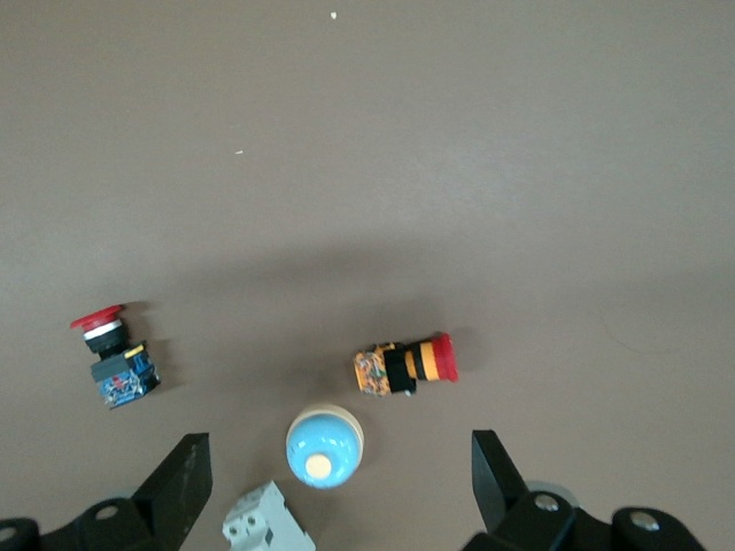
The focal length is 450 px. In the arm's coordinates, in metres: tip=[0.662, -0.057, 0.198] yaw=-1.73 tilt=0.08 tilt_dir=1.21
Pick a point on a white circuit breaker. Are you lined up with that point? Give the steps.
White circuit breaker: at (258, 525)
Spot straight below the gripper: (374, 325)
Offset right in the picture ≈ -0.090 m
Offset up in the picture ≈ -0.152 m
Picture right, in the arm's axes = (cos(yaw), sin(yaw)) = (cos(-1.73), sin(-1.73)) = (-0.159, -0.987)
Picture up, in the arm's axes = (-sin(yaw), cos(yaw)) = (0.987, -0.159)
Move = offset right × picture right + offset up × picture up = -0.090 × (-0.159, -0.987) + (-0.152) × (0.987, -0.159) = (-0.136, 0.113) m
Target = tip + move = (0.662, -0.057) + (-0.136, 0.113) = (0.526, 0.056) m
Distance to move = √((-0.136)² + 0.113²) = 0.177 m
Lined up (within 0.02 m)? 0.177 ≥ 0.02, so no
